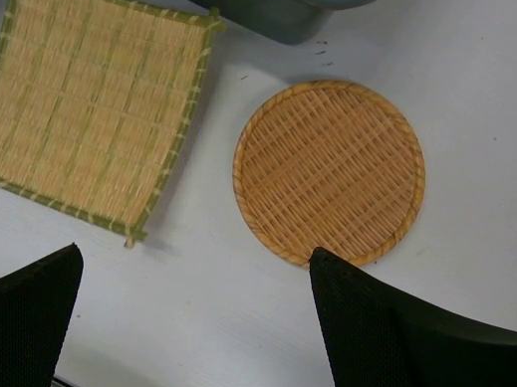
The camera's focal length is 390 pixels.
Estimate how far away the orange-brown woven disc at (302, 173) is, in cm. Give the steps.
True size ≈ 17.5 cm
Opposite edges: (233, 173), (423, 173)
Apparent size = 423 − 233 = 190 px
Distance = focal length × true size ÷ apparent size = 390 × 17.5 ÷ 190 = 35.9 cm
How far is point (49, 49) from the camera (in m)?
0.386
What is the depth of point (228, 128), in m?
0.386
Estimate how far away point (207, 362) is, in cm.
37.4
